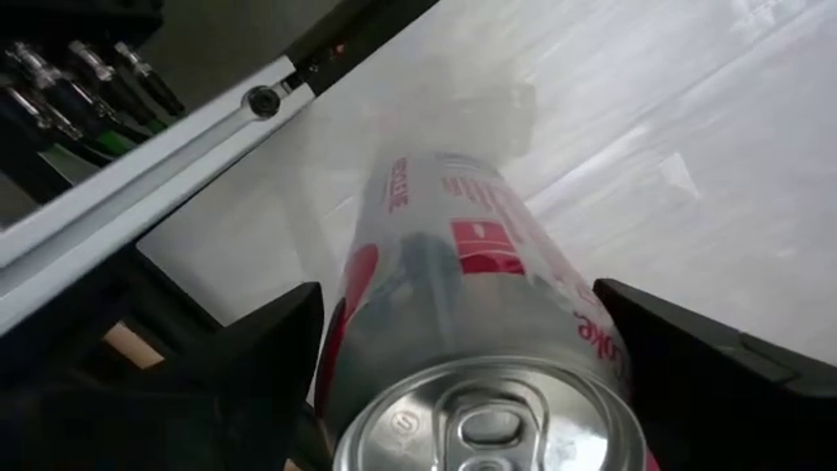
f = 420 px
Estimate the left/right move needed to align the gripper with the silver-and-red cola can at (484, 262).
right by 0.3cm
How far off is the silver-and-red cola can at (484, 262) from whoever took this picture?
8.4cm
